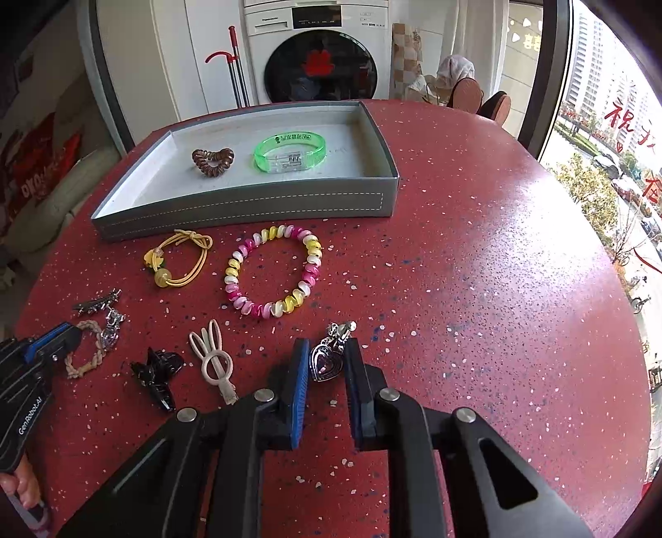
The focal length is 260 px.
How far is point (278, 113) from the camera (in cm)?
29.2
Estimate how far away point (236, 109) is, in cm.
40.0
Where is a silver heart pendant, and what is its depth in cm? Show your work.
Location: (325, 361)
Edge pixels: (326, 344), (326, 380)
Size in the image = 380 - 344 = 36 px
Actual size ≈ 1.9 cm
Distance from the camera = focal length * actual size / size in the image = 260 * 1.9 / 36 = 13.7 cm
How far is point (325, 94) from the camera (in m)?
0.92
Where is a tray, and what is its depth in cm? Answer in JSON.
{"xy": [166, 169], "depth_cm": 27.4}
